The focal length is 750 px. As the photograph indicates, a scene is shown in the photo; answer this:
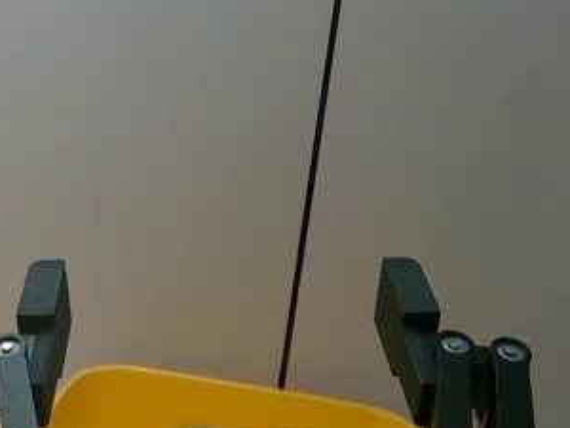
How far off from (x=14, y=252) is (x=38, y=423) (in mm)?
310

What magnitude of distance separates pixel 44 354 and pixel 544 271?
377 mm

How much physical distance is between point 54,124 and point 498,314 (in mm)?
285

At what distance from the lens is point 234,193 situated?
17.28 inches

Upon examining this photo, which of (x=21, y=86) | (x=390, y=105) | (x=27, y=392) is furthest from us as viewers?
(x=390, y=105)

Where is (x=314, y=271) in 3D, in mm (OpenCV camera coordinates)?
(16, 33, 454)

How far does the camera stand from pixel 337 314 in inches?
18.19

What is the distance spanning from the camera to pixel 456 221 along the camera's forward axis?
0.46 metres

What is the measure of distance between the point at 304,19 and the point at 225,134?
7.9 centimetres

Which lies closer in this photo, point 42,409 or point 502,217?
point 42,409

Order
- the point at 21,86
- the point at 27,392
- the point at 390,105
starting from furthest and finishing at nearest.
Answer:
1. the point at 390,105
2. the point at 21,86
3. the point at 27,392

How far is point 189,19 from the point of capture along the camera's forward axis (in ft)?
1.36

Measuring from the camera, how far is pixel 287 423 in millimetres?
459

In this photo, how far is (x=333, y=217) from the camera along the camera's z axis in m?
0.45

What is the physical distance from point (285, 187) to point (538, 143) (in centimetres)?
14.7

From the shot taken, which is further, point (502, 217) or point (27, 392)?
point (502, 217)

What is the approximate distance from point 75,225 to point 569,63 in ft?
0.98

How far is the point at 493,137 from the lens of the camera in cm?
44.8

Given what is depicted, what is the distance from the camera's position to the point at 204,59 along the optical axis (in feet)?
1.38

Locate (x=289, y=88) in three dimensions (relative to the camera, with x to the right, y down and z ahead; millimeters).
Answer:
(2, -72, 429)

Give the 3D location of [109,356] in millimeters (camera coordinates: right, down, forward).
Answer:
(-107, 86, 453)

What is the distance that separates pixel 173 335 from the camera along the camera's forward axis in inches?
17.88

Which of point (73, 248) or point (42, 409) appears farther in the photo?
point (73, 248)
